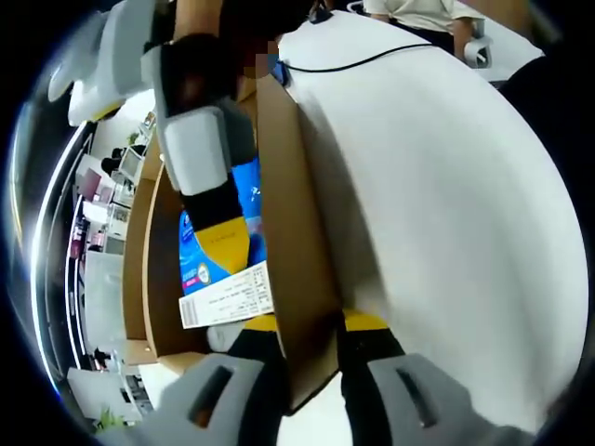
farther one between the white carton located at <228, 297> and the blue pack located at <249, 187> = The blue pack
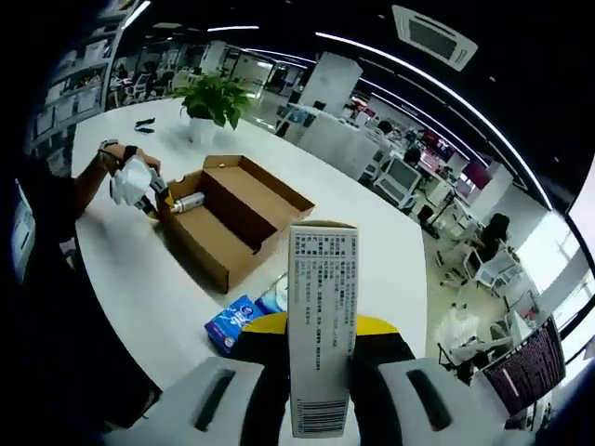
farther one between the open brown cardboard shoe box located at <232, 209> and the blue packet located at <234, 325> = The open brown cardboard shoe box
